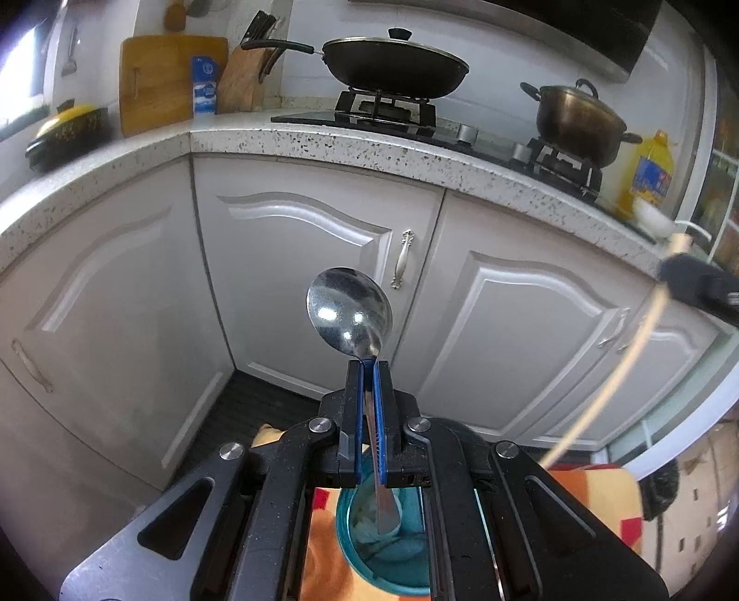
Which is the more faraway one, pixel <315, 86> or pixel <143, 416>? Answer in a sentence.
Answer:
In terms of distance to the camera, between pixel <315, 86> and pixel <143, 416> the larger belongs to pixel <315, 86>.
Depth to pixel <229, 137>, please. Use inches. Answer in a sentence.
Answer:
Measured from the camera, pixel <229, 137> is 13.8 in away.
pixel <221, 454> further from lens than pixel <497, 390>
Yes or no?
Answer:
No.
